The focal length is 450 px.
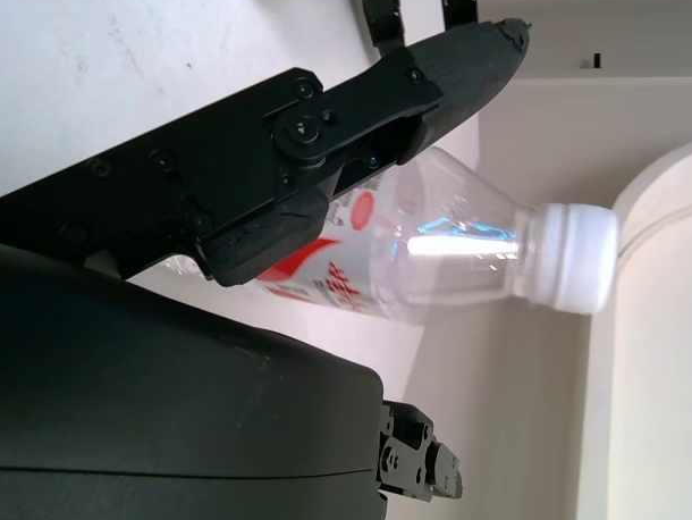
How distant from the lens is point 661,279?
765 millimetres

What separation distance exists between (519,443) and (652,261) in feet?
1.347

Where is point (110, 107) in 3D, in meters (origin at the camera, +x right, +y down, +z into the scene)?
(-0.085, -0.055, 0.162)

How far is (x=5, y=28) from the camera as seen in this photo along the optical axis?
129 millimetres

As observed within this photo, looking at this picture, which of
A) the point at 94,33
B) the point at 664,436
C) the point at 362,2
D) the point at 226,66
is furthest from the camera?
the point at 664,436

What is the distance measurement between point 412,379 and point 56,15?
0.674 metres

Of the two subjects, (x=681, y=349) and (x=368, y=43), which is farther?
(x=681, y=349)

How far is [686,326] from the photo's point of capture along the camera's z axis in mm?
725

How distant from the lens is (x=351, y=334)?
0.427 metres

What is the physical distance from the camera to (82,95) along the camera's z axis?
0.152m

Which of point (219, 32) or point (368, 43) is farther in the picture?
point (368, 43)

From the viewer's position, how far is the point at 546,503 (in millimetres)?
641

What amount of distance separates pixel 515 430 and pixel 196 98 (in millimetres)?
673

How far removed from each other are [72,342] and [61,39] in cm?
13.7

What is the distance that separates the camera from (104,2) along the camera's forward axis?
15.3 centimetres

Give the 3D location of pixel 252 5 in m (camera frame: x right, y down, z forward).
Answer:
(-0.046, -0.126, 0.220)

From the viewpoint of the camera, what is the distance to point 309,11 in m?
0.264

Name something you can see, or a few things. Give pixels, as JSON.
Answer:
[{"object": "bottle", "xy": [433, 252]}]
